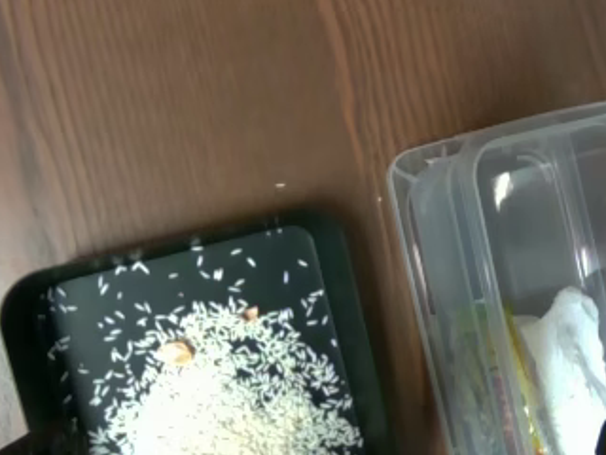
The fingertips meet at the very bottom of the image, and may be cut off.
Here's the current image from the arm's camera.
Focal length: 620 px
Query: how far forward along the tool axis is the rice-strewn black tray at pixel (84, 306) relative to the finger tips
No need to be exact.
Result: 9 in
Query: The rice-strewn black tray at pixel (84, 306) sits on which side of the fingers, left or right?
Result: Left
